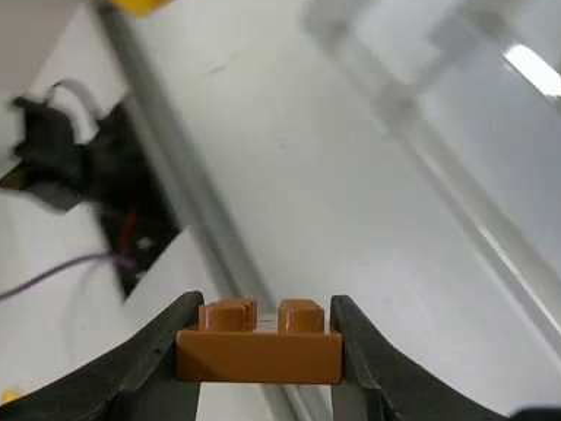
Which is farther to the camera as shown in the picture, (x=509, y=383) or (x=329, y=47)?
(x=329, y=47)

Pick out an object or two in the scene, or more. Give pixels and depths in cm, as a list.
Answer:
- orange brick (257, 344): 10.9 cm

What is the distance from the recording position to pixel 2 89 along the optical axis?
2.670 feet

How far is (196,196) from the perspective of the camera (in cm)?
56.1

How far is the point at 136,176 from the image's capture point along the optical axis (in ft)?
1.938

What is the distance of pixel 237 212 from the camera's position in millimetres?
519

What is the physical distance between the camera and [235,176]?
0.529 meters

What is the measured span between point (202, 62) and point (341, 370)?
1.725 ft

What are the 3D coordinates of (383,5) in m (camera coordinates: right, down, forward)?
(0.079, -0.158, 0.445)

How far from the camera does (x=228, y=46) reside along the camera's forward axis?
1.861ft

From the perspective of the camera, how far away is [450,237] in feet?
1.232

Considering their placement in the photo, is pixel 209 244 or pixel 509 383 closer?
pixel 509 383

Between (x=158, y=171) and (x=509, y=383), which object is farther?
(x=158, y=171)

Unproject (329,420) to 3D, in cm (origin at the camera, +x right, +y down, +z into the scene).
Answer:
(3.6, 15.3, 41.2)

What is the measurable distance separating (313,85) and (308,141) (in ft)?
0.157

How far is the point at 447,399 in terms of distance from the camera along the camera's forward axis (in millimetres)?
80

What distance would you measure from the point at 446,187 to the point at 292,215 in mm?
137

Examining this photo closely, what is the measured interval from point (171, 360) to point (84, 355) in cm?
58.9
